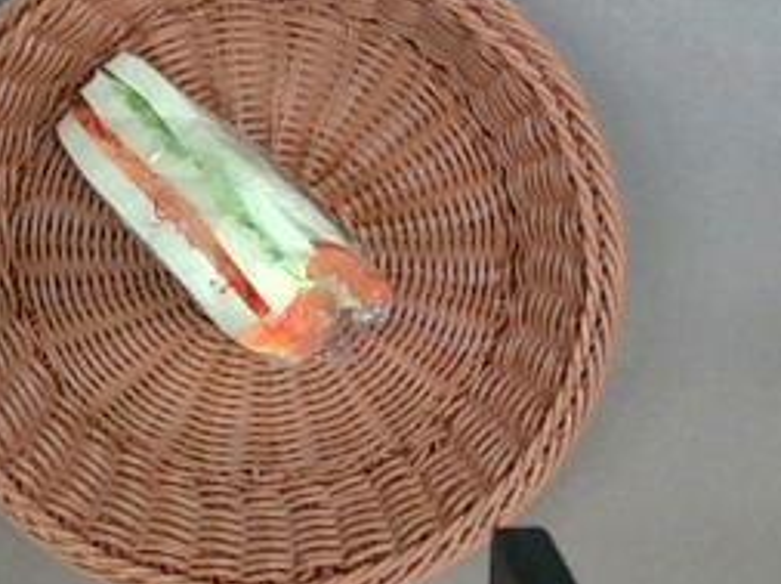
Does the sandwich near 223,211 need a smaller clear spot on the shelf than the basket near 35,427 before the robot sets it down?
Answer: yes
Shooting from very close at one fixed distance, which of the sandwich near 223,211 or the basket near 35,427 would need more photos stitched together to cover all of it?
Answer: the basket
